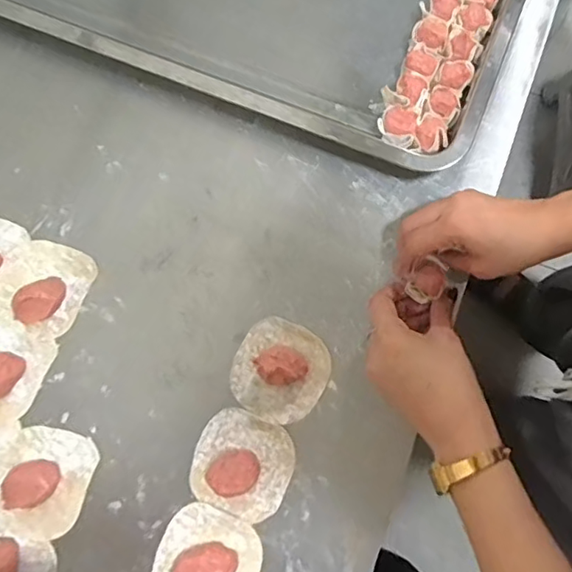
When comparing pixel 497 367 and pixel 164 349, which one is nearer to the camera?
pixel 164 349

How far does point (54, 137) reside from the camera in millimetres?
556

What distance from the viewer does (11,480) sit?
516mm

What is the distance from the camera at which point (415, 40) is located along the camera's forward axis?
1.525ft

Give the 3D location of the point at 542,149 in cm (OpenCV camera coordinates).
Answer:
(58.4, -30.7, 118.2)

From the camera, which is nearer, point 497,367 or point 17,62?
point 17,62

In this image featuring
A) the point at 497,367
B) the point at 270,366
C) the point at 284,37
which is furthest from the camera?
the point at 497,367

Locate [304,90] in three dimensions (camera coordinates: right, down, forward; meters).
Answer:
(0.017, -0.185, 0.516)

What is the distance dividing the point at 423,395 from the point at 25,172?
1.341 ft

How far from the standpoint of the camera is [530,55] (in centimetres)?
46.6

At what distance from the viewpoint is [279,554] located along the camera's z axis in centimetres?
48.6

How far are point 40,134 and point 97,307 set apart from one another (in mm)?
176

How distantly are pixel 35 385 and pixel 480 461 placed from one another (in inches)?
14.45

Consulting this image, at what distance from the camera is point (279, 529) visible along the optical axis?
48.8 cm

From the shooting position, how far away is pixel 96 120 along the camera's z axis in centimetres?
55.1

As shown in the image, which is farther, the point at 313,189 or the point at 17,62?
the point at 17,62

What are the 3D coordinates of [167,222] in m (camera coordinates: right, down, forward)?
(-0.102, -0.059, 0.524)

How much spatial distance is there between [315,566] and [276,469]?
76 millimetres

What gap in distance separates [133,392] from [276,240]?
0.17 m

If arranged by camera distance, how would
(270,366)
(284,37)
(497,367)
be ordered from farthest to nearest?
(497,367), (284,37), (270,366)

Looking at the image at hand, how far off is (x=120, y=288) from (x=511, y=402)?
94.7 centimetres

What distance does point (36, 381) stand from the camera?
1.751 ft

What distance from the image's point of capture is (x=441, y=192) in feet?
1.58
